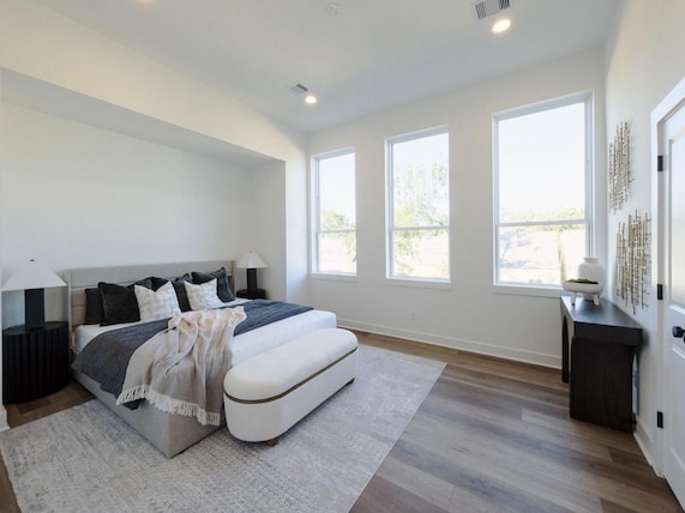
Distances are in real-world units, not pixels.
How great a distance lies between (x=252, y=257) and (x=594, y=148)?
4527mm

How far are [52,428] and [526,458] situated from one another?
11.0 feet

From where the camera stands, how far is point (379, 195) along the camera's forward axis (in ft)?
14.4

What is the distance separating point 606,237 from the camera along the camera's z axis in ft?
9.85

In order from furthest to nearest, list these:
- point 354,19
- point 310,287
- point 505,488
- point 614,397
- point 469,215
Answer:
point 310,287, point 469,215, point 354,19, point 614,397, point 505,488

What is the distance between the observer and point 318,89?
3.71 meters

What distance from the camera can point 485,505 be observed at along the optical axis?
5.14 ft

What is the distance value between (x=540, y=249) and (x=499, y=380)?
5.07ft

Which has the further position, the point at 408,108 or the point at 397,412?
the point at 408,108

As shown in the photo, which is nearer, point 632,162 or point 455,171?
point 632,162

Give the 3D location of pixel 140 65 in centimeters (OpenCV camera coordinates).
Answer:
(-206, -194, 295)

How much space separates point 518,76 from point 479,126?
2.05ft

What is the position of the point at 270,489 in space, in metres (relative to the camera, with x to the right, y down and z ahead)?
(-0.41, 1.31, 1.64)

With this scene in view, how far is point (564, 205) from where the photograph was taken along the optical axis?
3.27 metres

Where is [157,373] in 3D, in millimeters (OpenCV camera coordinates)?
(-1225, 773, 1919)

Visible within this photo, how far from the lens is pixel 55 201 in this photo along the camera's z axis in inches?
121

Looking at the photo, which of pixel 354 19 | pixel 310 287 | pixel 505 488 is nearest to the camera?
pixel 505 488

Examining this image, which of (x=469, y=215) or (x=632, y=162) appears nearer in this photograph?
(x=632, y=162)

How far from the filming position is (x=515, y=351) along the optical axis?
11.4ft

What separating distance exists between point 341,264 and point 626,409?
3.58 m

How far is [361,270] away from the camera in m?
4.61

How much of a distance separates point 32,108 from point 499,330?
219 inches

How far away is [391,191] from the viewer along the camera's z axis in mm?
4403
